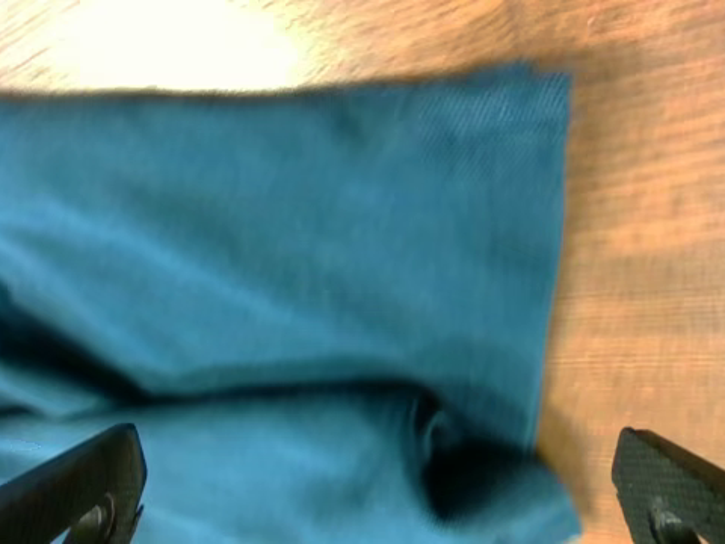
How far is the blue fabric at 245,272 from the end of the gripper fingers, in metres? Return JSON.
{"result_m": 0.101}
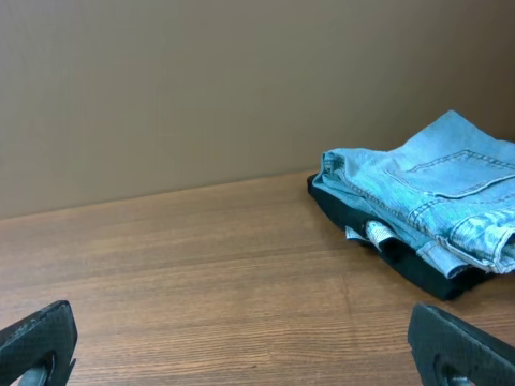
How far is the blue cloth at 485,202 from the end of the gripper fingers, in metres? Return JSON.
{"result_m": 0.309}
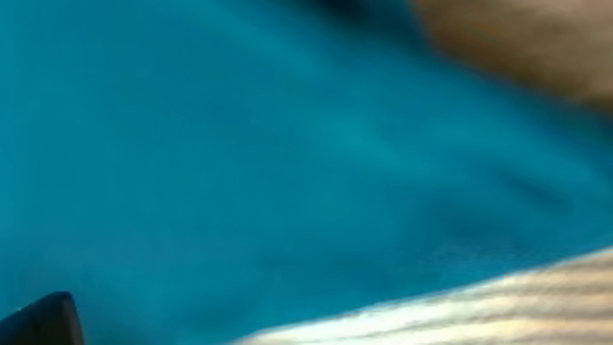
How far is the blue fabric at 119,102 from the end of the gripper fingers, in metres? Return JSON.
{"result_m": 0.165}
